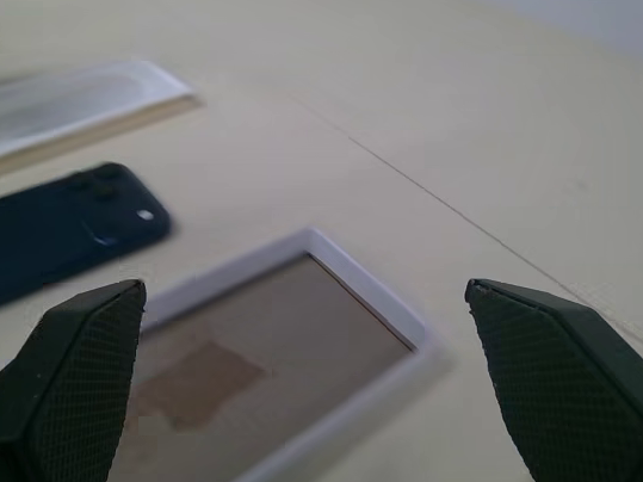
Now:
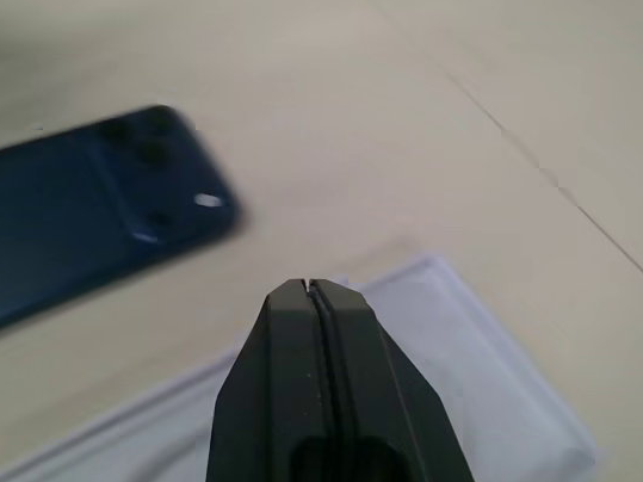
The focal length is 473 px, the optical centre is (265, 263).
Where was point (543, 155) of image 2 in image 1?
[400, 161]
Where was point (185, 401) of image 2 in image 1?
hidden
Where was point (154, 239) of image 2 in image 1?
[108, 242]
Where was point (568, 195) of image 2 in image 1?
[419, 182]
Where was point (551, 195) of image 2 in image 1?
[406, 184]
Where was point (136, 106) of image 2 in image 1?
[94, 167]
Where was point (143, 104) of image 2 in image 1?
[97, 163]
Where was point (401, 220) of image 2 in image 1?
[290, 211]
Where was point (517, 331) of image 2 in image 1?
[379, 267]
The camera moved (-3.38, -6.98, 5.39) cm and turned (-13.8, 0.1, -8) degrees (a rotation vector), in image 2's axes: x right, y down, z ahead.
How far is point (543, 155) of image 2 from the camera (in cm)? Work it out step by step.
In image 1: (400, 161)
Lens distortion: small
Without the rotation = (400, 161) rotated by (13.8, -0.1, 8) degrees = (432, 55)
Shift in x = 432 - 543 = -111 px
Pixels from centre = 432 - 265 = 167 px
Depth = (focal length · move right - pixels from centre · move ahead) / shift = (473 · (-3.38) - 167 · 5.39) / (-111) = (-1598.74 - 900.13) / (-111) = -2498.87 / (-111) = 22.5 cm
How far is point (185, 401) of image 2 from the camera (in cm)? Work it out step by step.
In image 1: hidden, so can't triangulate
Depth by eye ≈ 14.9 cm
